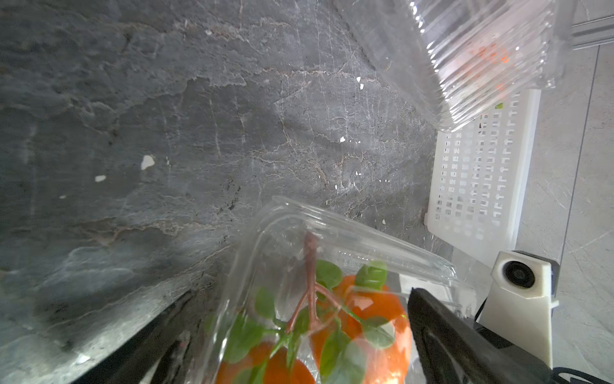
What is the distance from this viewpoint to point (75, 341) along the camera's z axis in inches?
3.33

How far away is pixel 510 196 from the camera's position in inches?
9.90

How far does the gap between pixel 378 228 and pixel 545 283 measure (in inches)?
5.35

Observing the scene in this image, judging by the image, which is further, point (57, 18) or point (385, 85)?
point (385, 85)

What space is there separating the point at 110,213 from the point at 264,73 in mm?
99

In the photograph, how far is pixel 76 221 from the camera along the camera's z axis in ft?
0.265

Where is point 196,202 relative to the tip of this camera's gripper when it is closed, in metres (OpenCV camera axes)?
(-0.056, -0.042, 0.014)

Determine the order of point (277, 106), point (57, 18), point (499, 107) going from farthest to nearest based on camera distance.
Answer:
point (499, 107)
point (277, 106)
point (57, 18)

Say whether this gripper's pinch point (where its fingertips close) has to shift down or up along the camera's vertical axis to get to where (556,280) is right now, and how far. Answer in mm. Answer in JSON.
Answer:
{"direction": "down", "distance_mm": 26}

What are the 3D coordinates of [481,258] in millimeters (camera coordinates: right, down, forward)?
(230, 92, 282)

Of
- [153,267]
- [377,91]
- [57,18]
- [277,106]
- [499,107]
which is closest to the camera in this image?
[57,18]

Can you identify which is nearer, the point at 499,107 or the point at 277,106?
the point at 277,106

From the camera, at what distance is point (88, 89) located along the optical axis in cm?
7.9

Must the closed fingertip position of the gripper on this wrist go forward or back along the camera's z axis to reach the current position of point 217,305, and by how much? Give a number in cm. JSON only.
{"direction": "forward", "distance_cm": 2.8}

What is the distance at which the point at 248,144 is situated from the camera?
12.5cm

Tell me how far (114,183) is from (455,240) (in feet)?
1.238

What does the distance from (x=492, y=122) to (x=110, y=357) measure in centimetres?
38.1

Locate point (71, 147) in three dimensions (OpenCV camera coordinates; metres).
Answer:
(-0.085, -0.012, 0.078)

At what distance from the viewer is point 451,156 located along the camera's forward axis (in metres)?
0.317

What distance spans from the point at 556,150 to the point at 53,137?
0.729 meters

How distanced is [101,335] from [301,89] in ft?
0.513

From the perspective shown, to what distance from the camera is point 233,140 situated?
0.390 ft

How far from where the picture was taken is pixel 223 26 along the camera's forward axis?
0.355 ft

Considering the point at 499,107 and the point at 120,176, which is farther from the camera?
the point at 499,107

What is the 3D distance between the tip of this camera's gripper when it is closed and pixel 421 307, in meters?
0.048

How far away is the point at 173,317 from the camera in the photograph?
77 mm

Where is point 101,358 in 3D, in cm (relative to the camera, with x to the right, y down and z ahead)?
(-8.6, 6.9, 9.1)
